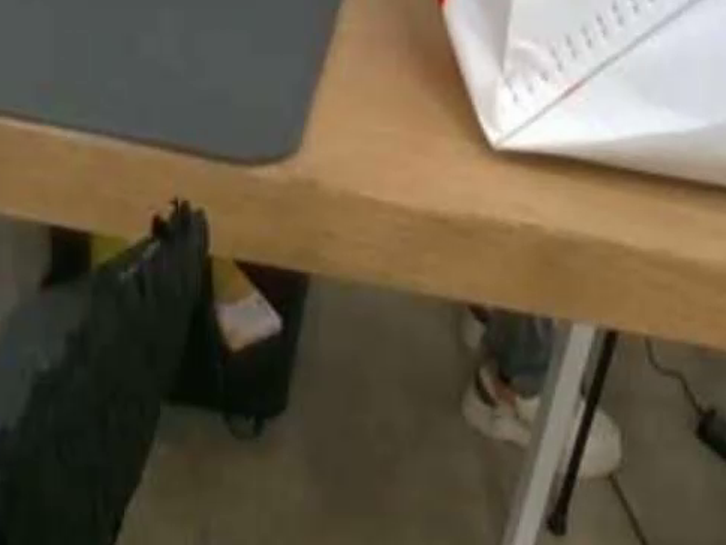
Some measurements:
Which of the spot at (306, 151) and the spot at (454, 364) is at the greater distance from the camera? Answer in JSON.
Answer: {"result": "spot at (454, 364)"}
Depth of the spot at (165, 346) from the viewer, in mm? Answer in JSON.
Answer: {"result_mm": 115}
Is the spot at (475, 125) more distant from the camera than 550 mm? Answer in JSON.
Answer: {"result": false}
